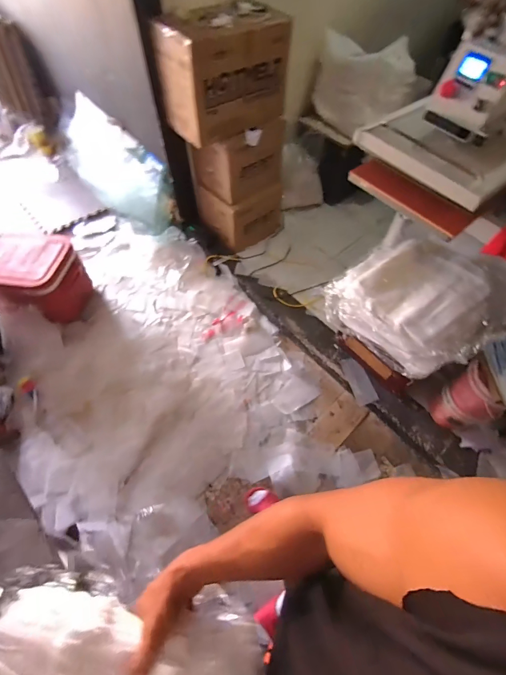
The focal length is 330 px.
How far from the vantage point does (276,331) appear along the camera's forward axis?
182.0cm

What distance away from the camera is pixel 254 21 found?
4.426 ft

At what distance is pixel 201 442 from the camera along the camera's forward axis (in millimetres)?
1535

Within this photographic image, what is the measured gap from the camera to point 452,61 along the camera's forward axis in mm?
825

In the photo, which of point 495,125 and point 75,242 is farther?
point 75,242

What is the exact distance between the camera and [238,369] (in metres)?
1.714

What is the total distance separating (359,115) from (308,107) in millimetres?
398

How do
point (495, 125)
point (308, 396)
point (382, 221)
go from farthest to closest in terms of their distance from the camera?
point (382, 221), point (308, 396), point (495, 125)

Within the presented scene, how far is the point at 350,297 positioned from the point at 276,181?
1.069 m

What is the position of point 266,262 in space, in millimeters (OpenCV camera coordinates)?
(87, -457, 1996)

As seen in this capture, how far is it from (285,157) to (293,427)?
1610 mm

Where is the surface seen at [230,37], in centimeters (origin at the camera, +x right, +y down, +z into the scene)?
(-8.6, -119.2, 129.5)

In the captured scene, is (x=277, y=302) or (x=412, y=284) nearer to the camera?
(x=412, y=284)

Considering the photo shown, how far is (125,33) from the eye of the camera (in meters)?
1.337

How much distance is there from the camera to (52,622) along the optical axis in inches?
17.90

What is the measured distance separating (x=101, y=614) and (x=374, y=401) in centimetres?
135.1

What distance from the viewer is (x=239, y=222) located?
73.70 inches

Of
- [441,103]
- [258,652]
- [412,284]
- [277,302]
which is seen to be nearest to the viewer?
[258,652]

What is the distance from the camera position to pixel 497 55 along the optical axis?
2.401 feet

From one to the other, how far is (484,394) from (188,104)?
166.4cm

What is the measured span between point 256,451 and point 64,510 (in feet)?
2.662

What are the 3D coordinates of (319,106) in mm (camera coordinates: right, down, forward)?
(402, -1383, 1915)

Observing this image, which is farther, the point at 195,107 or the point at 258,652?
the point at 195,107
